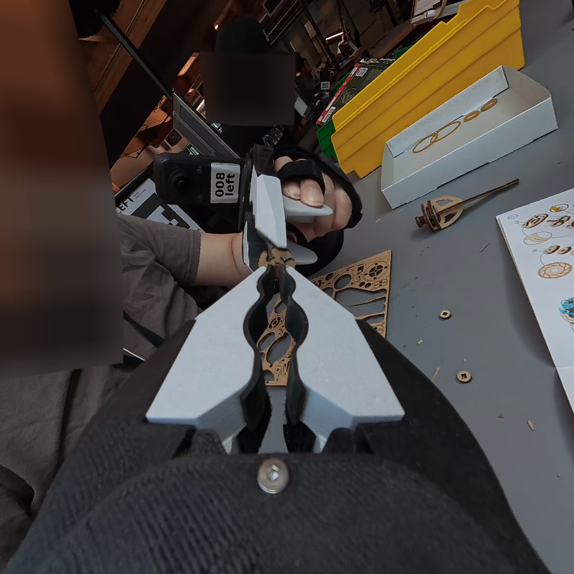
Tell me the distance from the viewpoint to the laser-cut wooden sheet at [349, 299]. Answer in a sentence.
The laser-cut wooden sheet at [349, 299] sits about 30.8 cm away.
What's the range from the camera to the yellow bin at [424, 86]? Answer in a sentence.
I'd estimate 42.9 cm.
farther from camera: the axle at [441, 210] or the instruction booklet at [551, 282]? Tell me briefly.
The axle, by depth.
Roughly how far is the instruction booklet at [551, 282] from the yellow bin at [424, 86] in the actual scene? Answer in a sentence.
It's about 40.8 cm.
Has pixel [348, 389] got more than 10 cm of space between it and the camera? (yes/no)
No.
Are the camera and pixel [544, 63] separated by more than 21 cm? (yes/no)
Yes.
Is the white box at [469, 158] located more distant from the camera compared to pixel [334, 334]? (yes/no)
Yes.
How much more distant than pixel [325, 167] is pixel [301, 5]? Tell me briefly.
419.2 cm farther.
